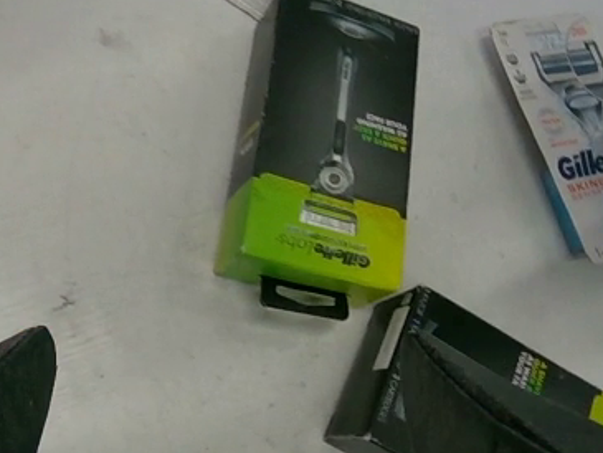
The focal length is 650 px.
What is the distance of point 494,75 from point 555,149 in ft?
0.257

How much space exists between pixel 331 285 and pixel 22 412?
0.844ft

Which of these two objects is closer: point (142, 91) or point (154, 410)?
point (154, 410)

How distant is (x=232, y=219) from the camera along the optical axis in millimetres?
376

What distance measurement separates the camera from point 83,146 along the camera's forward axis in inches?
15.05

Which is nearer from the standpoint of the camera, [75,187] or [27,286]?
[27,286]

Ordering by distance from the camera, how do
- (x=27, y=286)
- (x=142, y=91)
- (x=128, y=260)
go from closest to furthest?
(x=27, y=286), (x=128, y=260), (x=142, y=91)

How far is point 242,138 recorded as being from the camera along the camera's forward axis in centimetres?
40.4

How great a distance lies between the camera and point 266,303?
0.362 metres

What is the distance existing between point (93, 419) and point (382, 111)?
0.246 metres

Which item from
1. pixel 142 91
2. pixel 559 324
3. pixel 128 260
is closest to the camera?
pixel 128 260

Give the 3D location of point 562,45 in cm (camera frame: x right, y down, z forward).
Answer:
(20.7, -14.4, 54.3)

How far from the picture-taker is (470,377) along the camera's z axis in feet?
0.368

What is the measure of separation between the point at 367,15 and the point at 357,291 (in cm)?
17.9

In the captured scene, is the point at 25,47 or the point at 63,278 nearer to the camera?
the point at 63,278

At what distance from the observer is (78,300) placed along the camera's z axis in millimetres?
353

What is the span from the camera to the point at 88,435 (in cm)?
33.3

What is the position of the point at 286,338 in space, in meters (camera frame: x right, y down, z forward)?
(-0.009, 0.068, 0.394)

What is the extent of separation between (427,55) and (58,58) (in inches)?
10.70

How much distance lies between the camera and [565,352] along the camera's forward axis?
0.473 metres

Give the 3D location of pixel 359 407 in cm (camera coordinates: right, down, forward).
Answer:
(3.2, 10.0, 35.8)

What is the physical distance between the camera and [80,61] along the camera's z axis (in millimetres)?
398

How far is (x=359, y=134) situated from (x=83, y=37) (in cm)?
18.3
